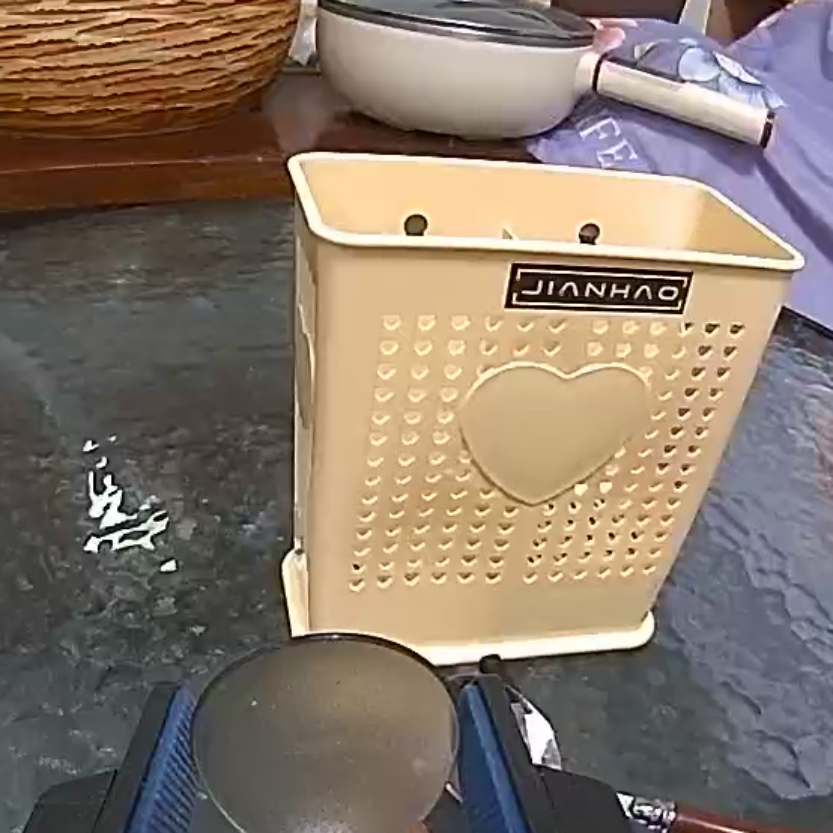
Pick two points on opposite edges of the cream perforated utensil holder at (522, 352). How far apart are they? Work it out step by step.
True size ~ 16.6 cm
Edges: (528, 655), (547, 166)
Size in the image = sqrt((547 - 528)**2 + (655 - 166)**2) = 489 px
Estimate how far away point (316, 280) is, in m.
0.23
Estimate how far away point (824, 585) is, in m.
0.36
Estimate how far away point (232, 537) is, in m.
0.36
